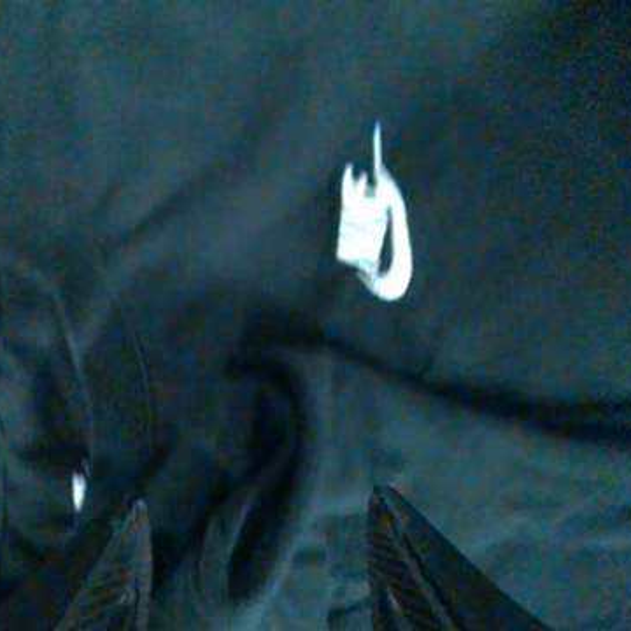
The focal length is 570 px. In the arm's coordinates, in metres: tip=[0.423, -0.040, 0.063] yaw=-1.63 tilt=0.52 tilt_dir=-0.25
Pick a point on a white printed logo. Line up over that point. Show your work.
White printed logo: pixel (372, 216)
Spot straight below the gripper: (232, 447)
Error right in the image ≈ 0.043 m
Error up in the image ≈ 0.071 m
Image right, in the arm's axes = (cos(yaw), sin(yaw)) = (cos(-1.63), sin(-1.63)) = (-0.059, -0.998)
Image up, in the arm's axes = (-sin(yaw), cos(yaw)) = (0.998, -0.059)
Move = error right × image right + error up × image up = 0.043 × (-0.059, -0.998) + 0.071 × (0.998, -0.059) = (0.068, -0.047) m
Goal = tip + move = (0.423, -0.040) + (0.068, -0.047) = (0.491, -0.087) m
Distance to move = √(0.068² + (-0.047)²) = 0.083 m
Lined up to begin with (within 0.02 m)? 0.083 ≥ 0.02, so no
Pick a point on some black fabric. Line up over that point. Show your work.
Black fabric: pixel (574, 395)
Spot straight below the gripper: (232, 447)
Error right in the image ≈ 0.111 m
Error up in the image ≈ 0.016 m
Image right, in the arm's axes = (cos(yaw), sin(yaw)) = (cos(-1.63), sin(-1.63)) = (-0.059, -0.998)
Image up, in the arm's axes = (-sin(yaw), cos(yaw)) = (0.998, -0.059)
Move = error right × image right + error up × image up = 0.111 × (-0.059, -0.998) + 0.016 × (0.998, -0.059) = (0.009, -0.112) m
Goal = tip + move = (0.423, -0.040) + (0.009, -0.112) = (0.432, -0.152) m
Distance to move = √(0.009² + (-0.112)²) = 0.112 m
Lined up to begin with (within 0.02 m)? 0.112 ≥ 0.02, so no
